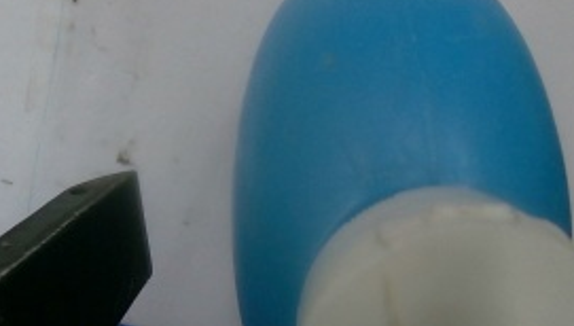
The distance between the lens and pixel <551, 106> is 9 in.
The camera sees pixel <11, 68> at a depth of 9 in.
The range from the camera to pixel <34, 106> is 9 in.
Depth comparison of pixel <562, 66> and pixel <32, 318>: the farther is pixel <562, 66>.
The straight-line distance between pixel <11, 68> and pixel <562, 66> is 10 in.
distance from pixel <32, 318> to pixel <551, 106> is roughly 9 in
